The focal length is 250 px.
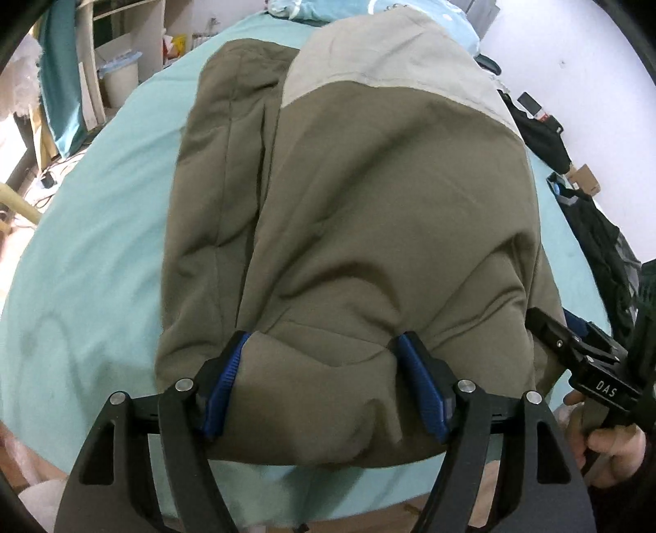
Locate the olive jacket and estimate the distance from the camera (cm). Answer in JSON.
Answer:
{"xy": [369, 205], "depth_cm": 10.7}

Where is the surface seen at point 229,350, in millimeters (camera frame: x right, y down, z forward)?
(-37, 32, 90)

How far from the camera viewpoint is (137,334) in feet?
0.351

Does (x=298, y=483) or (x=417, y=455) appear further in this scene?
(x=298, y=483)

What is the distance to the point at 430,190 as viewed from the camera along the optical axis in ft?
0.346

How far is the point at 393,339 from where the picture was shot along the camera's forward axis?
104 mm

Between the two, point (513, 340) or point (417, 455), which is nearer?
point (417, 455)

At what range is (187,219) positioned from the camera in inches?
4.64

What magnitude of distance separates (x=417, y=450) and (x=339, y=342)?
5.6 cm

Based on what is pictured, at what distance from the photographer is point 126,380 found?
94 mm

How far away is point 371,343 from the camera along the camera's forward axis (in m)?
0.099

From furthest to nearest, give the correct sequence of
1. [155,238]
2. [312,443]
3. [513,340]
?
[155,238] → [513,340] → [312,443]

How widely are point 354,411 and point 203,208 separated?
11.9 centimetres

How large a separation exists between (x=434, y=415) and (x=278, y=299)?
0.078 meters

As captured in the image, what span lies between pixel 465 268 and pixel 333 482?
0.434ft

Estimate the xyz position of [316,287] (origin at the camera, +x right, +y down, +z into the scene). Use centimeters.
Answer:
(-0.4, 0.8, 10.7)

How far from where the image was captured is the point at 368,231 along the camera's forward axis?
10.4 centimetres

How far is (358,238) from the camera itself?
104 millimetres
